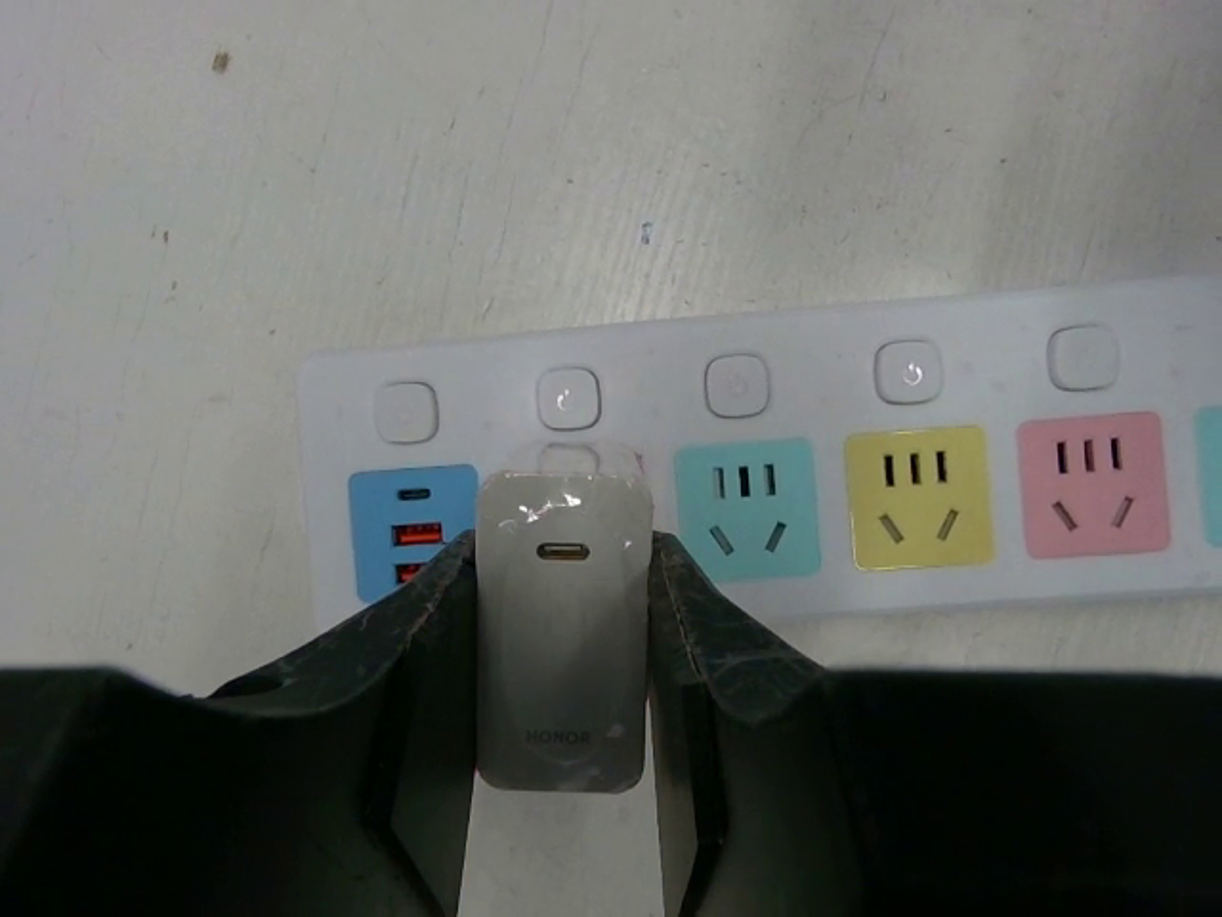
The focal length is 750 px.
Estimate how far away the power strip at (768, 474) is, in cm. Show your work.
Actual span ≈ 7.6 cm
Endpoints: (758, 313), (777, 618)
Span in the image = √((777 - 758)² + (618 - 313)²) = 306 px
Distance = focal length · actual span / span in the image = 750 · 7.6 / 306 = 18.6 cm
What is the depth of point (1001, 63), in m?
0.21
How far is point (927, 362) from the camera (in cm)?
18.3
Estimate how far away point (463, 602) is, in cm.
11.3
